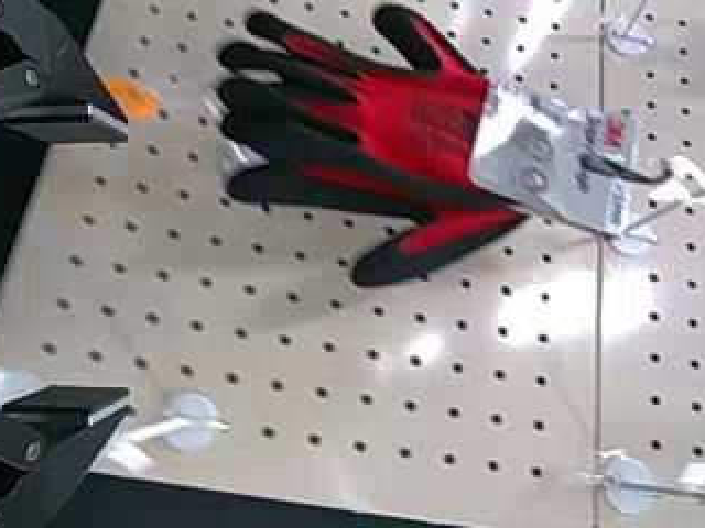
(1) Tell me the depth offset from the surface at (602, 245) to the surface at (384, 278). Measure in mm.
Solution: Roughly -112 millimeters
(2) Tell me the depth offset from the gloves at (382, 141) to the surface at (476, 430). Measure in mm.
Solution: Roughly 68 millimeters
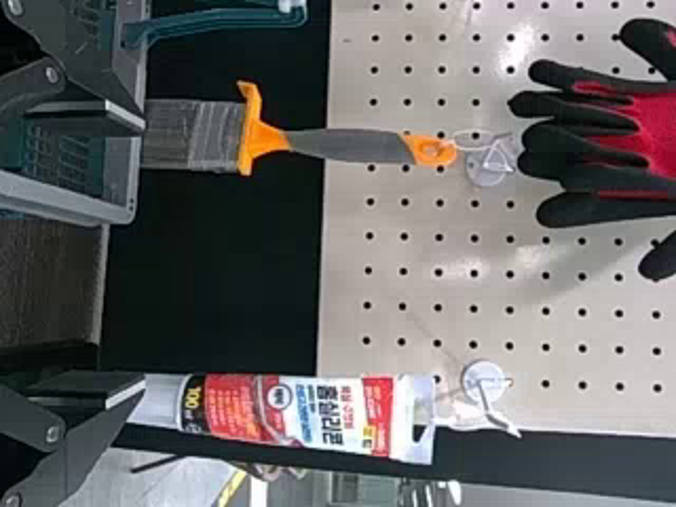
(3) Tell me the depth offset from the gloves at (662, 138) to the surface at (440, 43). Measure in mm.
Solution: Roughly 118 millimeters
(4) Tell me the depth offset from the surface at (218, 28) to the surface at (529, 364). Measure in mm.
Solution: Roughly -56 millimeters
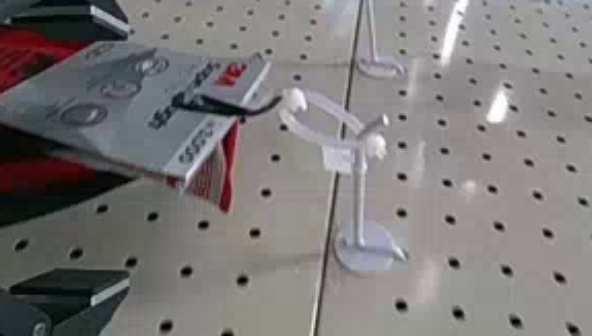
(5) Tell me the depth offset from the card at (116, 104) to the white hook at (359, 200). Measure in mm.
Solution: Roughly 47 millimeters
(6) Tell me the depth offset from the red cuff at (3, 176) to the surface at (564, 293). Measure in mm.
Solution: Roughly 62 millimeters
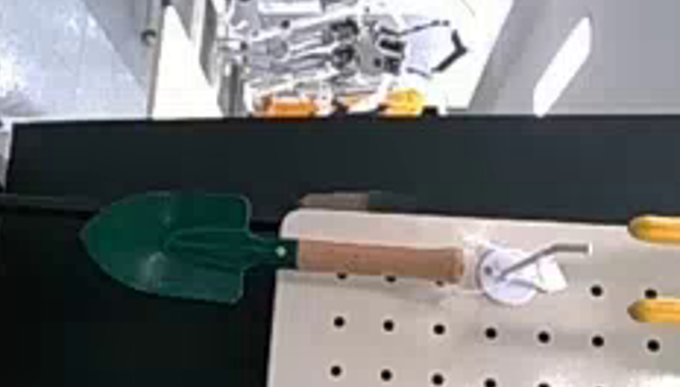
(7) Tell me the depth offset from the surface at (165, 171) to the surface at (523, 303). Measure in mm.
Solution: Roughly -117 millimeters
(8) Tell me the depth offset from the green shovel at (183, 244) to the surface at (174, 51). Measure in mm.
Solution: Roughly 1028 millimeters
